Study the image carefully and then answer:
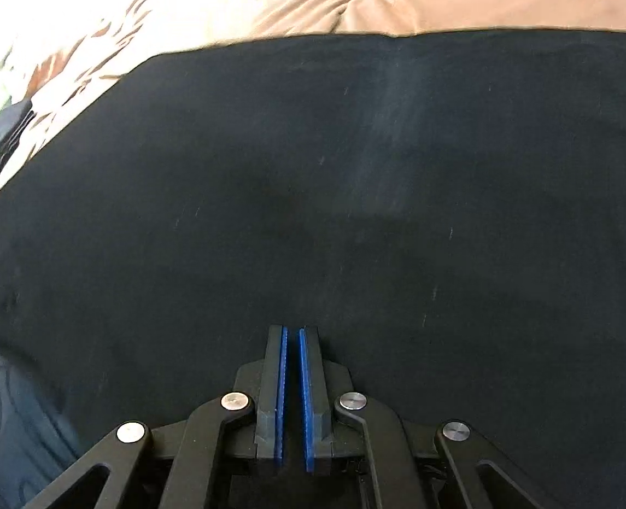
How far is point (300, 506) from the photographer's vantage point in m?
0.098

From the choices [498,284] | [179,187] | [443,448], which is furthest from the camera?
[179,187]

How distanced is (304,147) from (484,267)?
10.4cm

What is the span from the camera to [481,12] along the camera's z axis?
0.783 feet

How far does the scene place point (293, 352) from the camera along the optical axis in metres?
0.120

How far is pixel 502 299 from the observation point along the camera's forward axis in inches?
4.61

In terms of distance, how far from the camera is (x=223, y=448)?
0.066m

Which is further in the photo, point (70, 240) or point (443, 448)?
point (70, 240)

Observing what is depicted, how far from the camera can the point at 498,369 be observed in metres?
0.107

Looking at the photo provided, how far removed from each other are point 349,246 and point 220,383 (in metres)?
0.075

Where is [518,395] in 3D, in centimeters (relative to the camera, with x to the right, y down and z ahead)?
(7.4, 5.0, 10.1)

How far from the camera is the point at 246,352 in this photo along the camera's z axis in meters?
0.129

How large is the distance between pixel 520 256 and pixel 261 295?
0.107 meters

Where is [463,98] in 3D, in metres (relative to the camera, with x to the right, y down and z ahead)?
(0.080, -0.080, 0.156)

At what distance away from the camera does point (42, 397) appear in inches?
5.29

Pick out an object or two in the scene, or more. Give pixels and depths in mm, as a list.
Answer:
- black pants [351, 209]: 149 mm

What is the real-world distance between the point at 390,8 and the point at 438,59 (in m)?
0.143

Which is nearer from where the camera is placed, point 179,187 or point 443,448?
point 443,448
